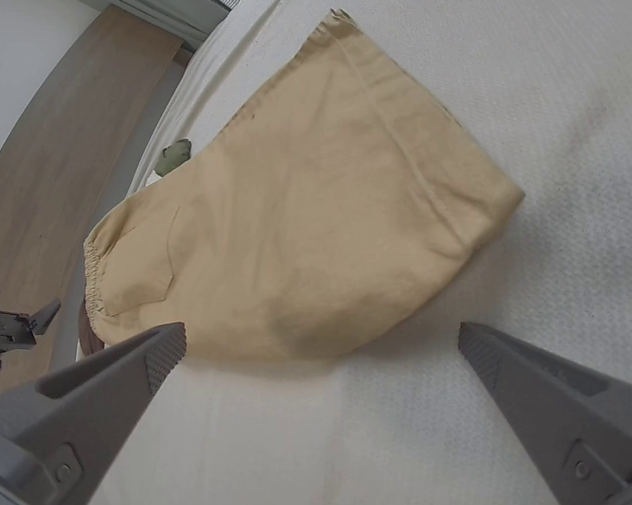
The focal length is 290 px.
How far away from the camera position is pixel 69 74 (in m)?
0.76

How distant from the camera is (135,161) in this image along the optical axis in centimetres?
94.6

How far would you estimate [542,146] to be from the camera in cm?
8.2

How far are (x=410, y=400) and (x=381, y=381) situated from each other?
0.01 meters

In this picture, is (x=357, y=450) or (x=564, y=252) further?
(x=357, y=450)

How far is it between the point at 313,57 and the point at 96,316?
40.3 cm

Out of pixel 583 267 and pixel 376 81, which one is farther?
pixel 376 81

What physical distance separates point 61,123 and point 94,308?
0.87 meters

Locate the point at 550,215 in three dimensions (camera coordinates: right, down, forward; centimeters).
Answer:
(7.4, -0.8, 7.8)

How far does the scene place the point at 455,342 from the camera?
0.314 feet

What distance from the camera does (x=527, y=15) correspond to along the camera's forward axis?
0.287 feet

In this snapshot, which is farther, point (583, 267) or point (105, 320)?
point (105, 320)

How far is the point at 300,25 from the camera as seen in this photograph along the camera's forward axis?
275 millimetres

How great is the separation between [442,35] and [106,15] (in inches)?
56.70

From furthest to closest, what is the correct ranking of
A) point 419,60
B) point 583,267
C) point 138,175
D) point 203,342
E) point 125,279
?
point 138,175 → point 125,279 → point 203,342 → point 419,60 → point 583,267

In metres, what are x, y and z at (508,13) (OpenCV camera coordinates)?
(0.095, -0.109, 0.095)

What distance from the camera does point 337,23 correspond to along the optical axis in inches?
7.77

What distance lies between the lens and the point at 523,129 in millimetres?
88

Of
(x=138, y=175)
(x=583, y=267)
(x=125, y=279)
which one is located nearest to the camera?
(x=583, y=267)

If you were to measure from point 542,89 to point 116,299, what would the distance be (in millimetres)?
407

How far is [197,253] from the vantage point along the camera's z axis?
26.2 centimetres

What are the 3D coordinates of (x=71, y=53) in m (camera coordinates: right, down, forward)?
(-0.948, -0.683, 0.747)

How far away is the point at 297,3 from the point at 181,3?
96.1 centimetres
